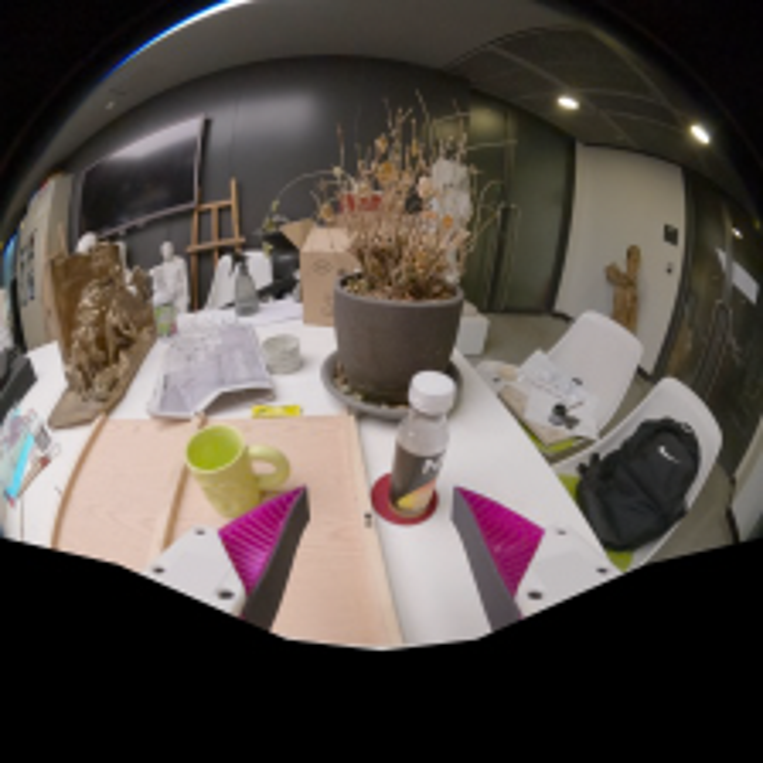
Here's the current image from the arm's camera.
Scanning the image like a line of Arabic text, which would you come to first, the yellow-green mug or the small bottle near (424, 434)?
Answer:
The small bottle.
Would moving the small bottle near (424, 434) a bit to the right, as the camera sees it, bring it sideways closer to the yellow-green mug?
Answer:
No.
